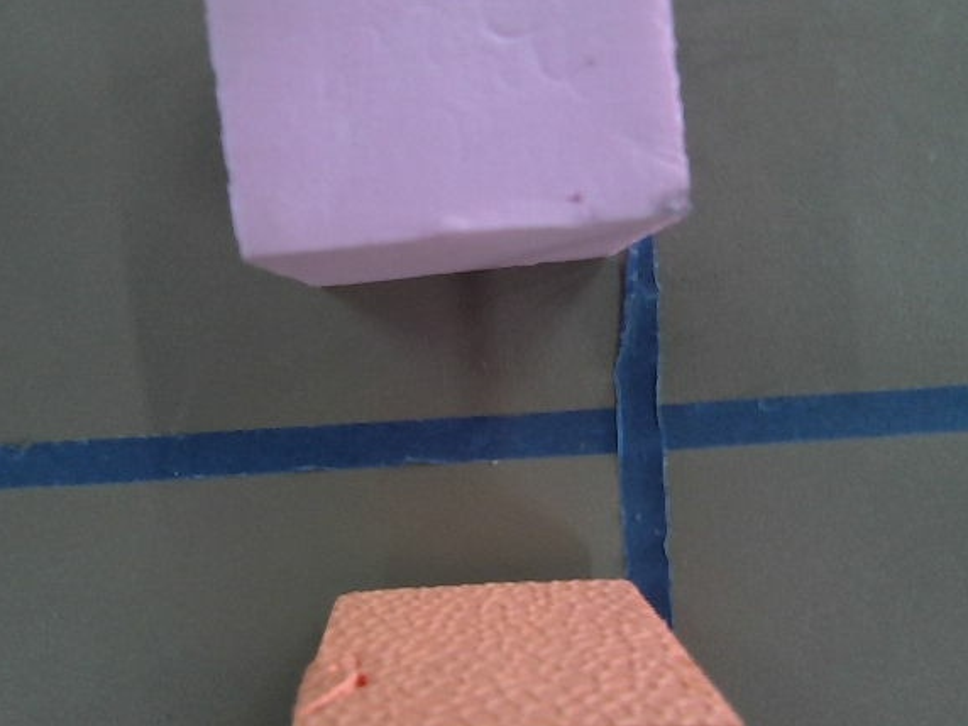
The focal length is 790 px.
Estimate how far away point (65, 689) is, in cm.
17.4
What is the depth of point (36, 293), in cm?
16.7
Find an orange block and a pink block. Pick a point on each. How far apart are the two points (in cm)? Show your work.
Orange block: pixel (486, 689), depth ~ 11.4 cm
Pink block: pixel (418, 127), depth ~ 10.6 cm
Difference in the image plane ~ 7.9 cm
Depth difference = 11.4 - 10.6 = 0.8 cm
Total distance = sqrt(difference in the image plane**2 + depth difference**2) = sqrt(7.9**2 + 0.8**2) = 7.9 cm
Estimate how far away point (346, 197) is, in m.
0.107
